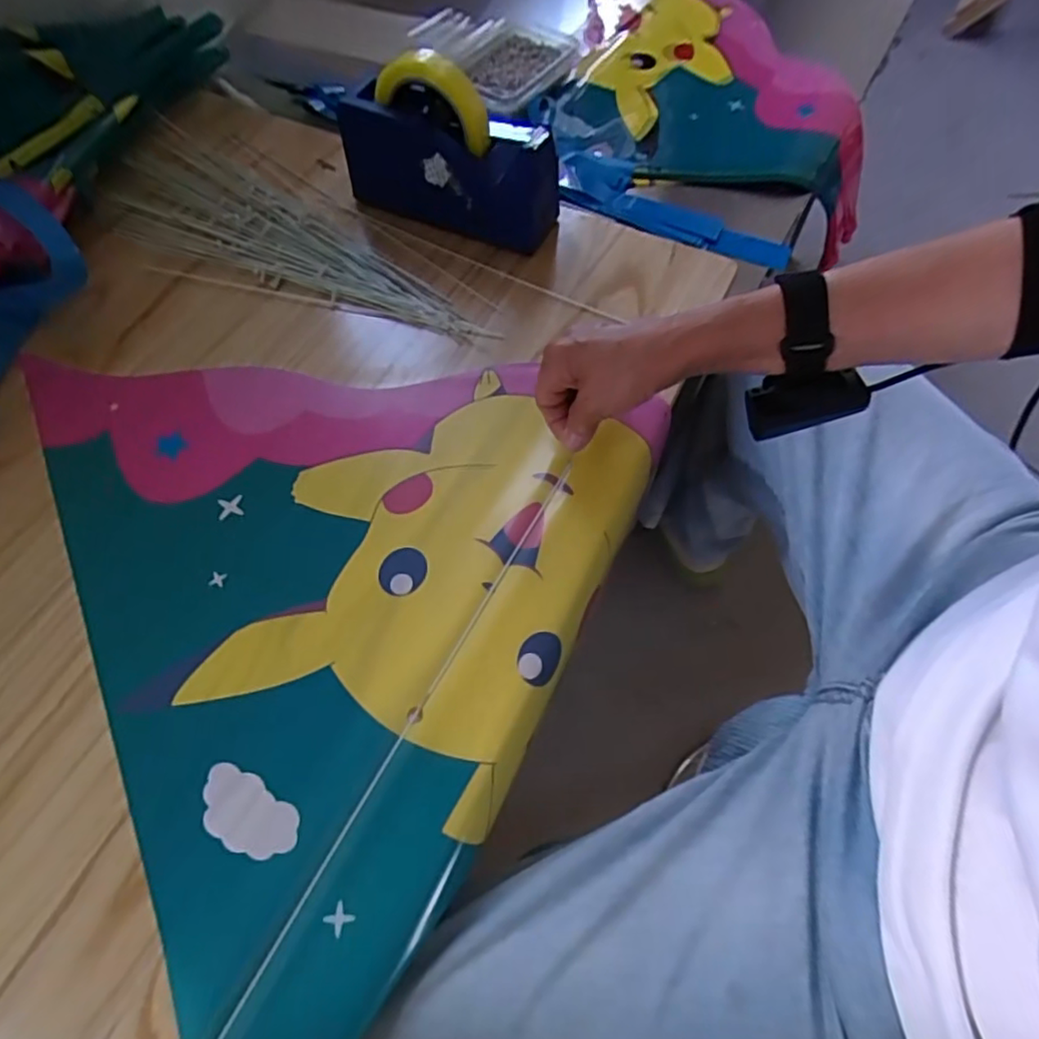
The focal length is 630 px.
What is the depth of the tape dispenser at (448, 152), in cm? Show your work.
Opposite edges: (337, 109), (559, 178)
Real size ≈ 21.2 cm
Size in the image = √((559 − 337)² + (178 − 109)²) = 232 px
Distance from the camera = focal length × real size ÷ size in the image = 630 × 21.2 ÷ 232 = 57.6 cm
